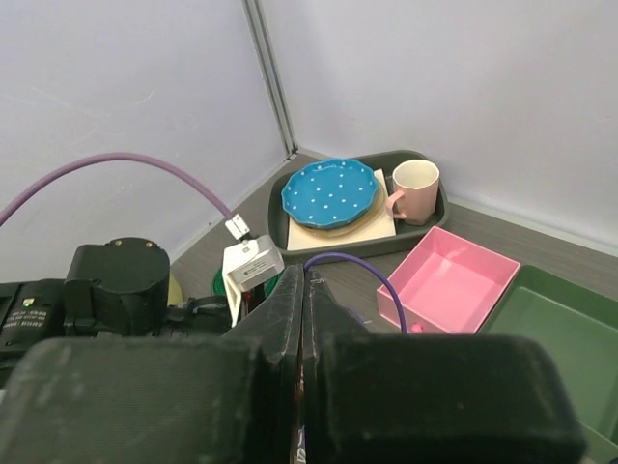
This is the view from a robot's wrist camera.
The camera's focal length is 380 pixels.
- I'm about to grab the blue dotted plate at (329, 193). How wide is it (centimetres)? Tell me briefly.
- The blue dotted plate at (329, 193) measures 19.3 cm across.
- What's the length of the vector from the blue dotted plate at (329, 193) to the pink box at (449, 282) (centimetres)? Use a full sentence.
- From the blue dotted plate at (329, 193) to the pink box at (449, 282) it is 29.0 cm.
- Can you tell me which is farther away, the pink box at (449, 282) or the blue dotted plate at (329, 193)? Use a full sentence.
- When the pink box at (449, 282) and the blue dotted plate at (329, 193) are compared by camera distance, the farther is the blue dotted plate.
